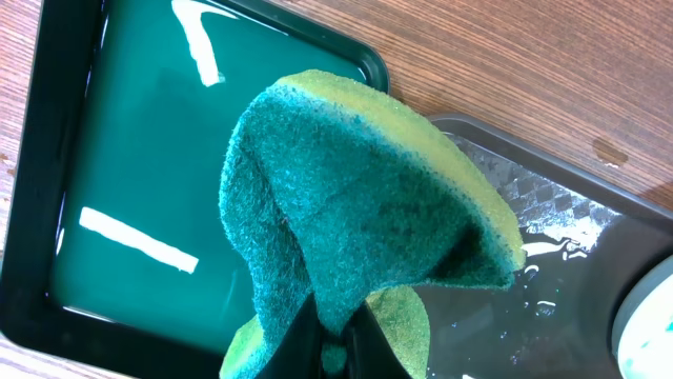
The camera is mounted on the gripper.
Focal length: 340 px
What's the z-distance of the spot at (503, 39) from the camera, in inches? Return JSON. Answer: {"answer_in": 8.9}
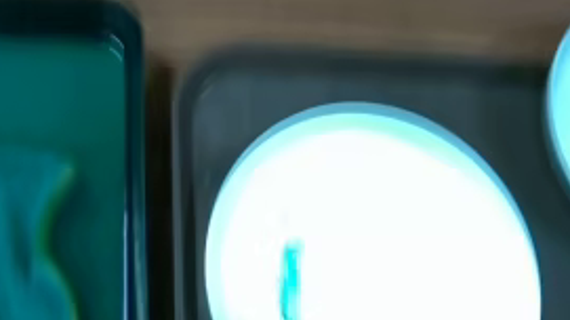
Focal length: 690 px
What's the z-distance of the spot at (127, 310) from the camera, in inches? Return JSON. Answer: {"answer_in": 13.4}
